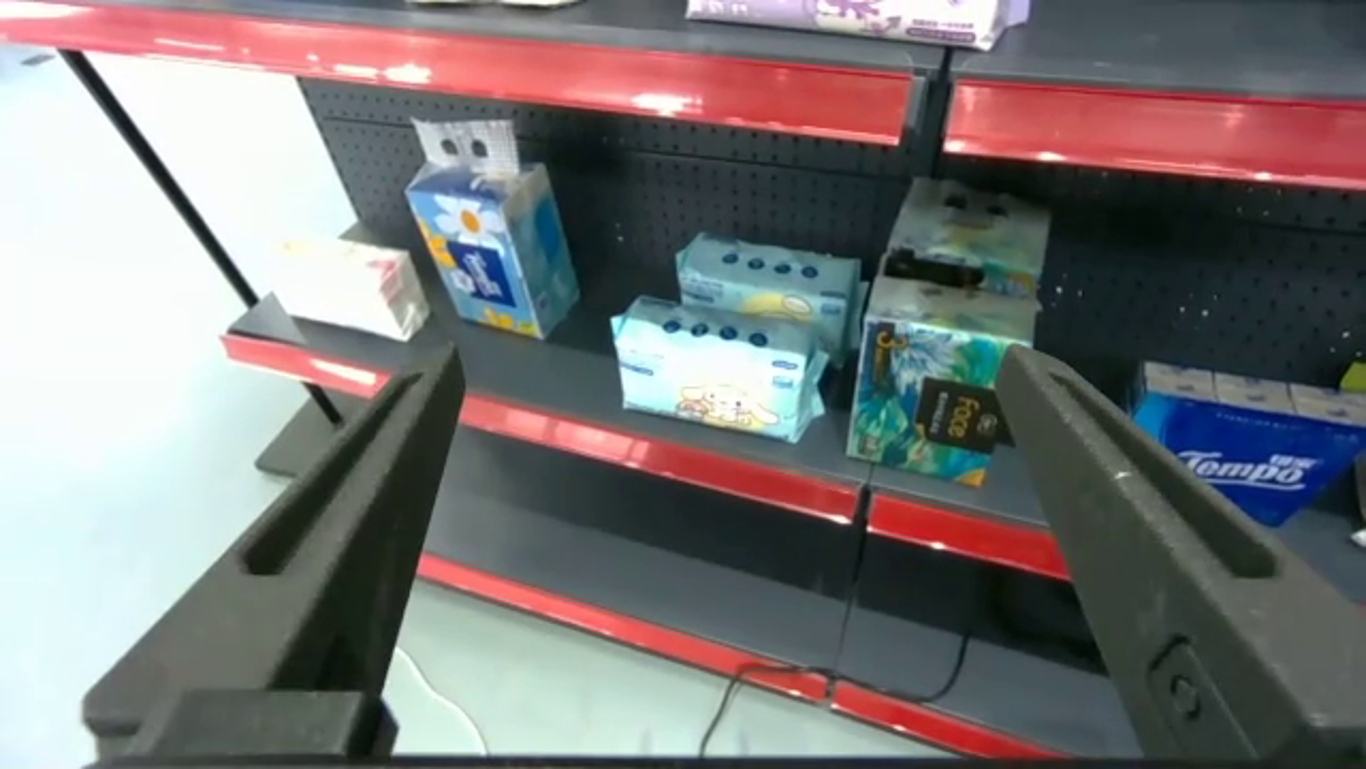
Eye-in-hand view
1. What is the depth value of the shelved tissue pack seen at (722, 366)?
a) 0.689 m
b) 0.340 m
a
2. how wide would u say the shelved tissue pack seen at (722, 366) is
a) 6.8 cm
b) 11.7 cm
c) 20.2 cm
b
